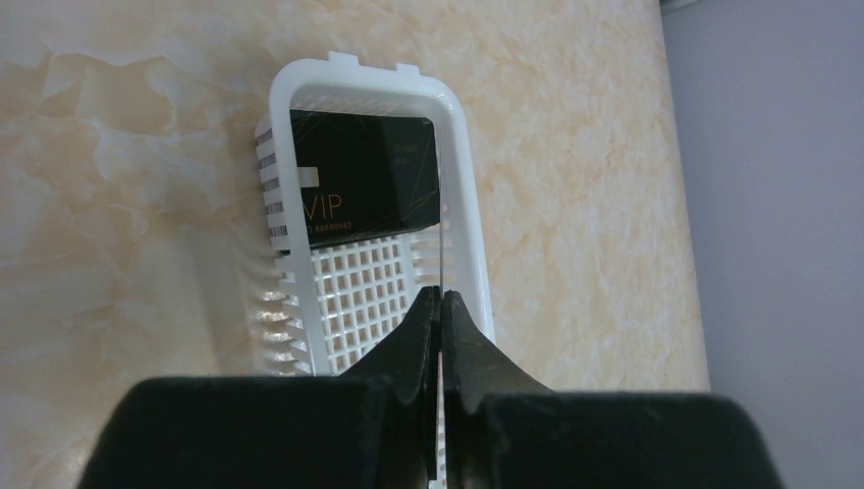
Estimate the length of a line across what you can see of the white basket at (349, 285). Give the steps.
True size ≈ 10.3 cm
Opposite edges: (267, 218), (477, 201)
Apparent size = √((477 - 267)² + (218 - 201)²) = 211 px
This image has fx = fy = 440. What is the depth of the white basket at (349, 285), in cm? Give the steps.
Distance = focal length · true size / apparent size = 440 · 10.3 / 211 = 21.5 cm
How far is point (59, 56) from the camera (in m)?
0.147
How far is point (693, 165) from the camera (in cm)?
65.1
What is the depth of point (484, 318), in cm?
23.6
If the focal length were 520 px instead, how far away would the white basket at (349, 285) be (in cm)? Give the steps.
Distance = focal length · true size / apparent size = 520 · 10.3 / 211 = 25.4 cm
